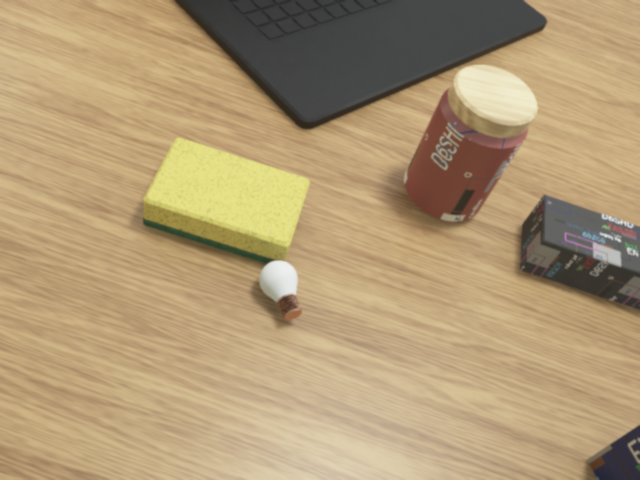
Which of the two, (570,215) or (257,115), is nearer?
(570,215)

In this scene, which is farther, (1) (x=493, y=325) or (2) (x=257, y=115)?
(2) (x=257, y=115)

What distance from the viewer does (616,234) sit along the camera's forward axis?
0.482 meters

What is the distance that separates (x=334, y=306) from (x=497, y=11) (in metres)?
0.405

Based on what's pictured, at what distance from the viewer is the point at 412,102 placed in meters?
0.580

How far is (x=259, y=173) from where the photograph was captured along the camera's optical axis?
454mm

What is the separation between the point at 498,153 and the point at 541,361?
0.459 ft

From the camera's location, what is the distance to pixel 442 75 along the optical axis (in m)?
0.614

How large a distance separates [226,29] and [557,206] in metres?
0.302

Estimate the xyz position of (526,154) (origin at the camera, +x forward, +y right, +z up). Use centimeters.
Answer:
(57.2, 17.5, 7.3)

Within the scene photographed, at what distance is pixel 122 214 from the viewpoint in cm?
44.1

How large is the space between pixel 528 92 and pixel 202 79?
9.87 inches

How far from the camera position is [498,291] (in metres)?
0.473

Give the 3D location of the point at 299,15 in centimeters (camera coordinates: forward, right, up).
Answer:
(60.0, -1.8, 20.0)

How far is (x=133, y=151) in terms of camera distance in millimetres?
476

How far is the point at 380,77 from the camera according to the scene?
57.2cm

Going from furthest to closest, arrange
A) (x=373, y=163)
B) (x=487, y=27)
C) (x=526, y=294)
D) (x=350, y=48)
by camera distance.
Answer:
1. (x=487, y=27)
2. (x=350, y=48)
3. (x=373, y=163)
4. (x=526, y=294)
